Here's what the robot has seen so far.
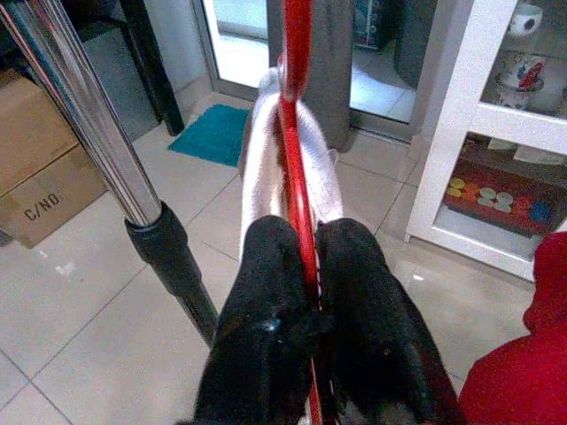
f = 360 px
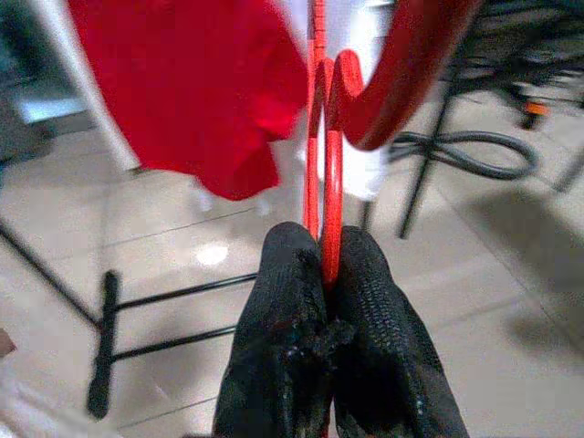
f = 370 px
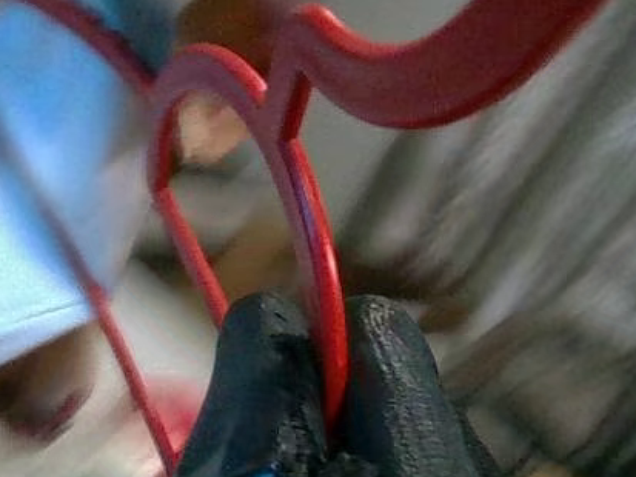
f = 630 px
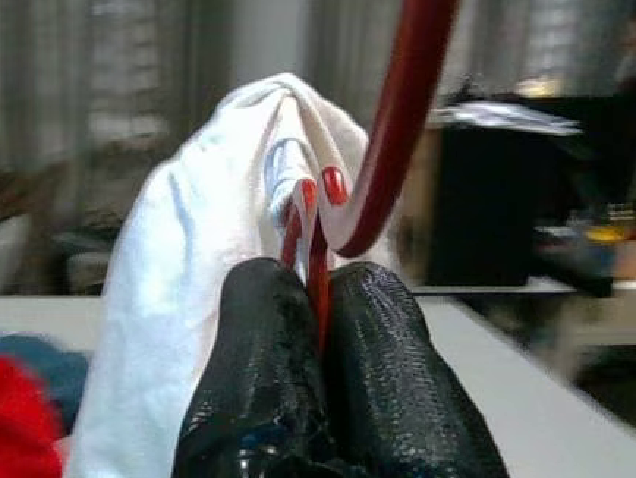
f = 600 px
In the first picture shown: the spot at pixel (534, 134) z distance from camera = 66.3 cm
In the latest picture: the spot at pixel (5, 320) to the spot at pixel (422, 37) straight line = 102.9 cm
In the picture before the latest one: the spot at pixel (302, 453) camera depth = 6.0 cm
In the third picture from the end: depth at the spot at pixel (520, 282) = 92.6 cm
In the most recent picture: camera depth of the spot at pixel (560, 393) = 85.9 cm
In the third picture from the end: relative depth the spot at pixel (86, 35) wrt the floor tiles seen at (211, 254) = -54.6 cm
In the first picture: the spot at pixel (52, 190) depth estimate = 115.3 cm
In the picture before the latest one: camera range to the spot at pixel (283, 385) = 6.6 cm
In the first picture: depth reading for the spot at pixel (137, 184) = 18.2 cm
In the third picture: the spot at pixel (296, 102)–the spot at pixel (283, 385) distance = 3.2 cm
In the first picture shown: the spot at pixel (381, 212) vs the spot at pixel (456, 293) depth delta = 19.1 cm
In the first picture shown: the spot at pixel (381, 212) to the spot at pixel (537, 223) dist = 40.4 cm
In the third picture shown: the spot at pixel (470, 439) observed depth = 6.7 cm
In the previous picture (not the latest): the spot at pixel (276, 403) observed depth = 6.4 cm
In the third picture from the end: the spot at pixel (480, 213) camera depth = 108.3 cm
